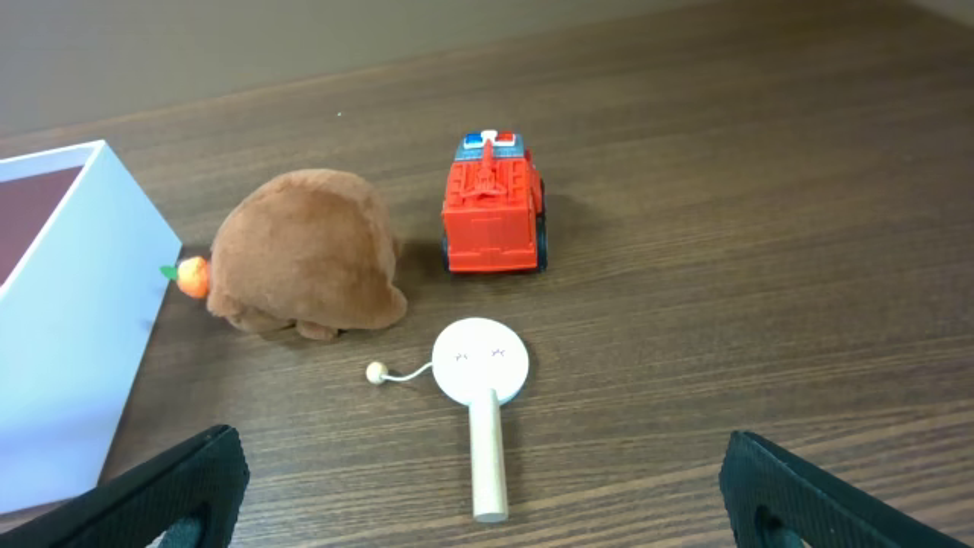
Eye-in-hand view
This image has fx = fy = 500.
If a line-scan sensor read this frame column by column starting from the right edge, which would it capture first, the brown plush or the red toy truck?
the red toy truck

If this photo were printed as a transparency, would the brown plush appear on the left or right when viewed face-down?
right

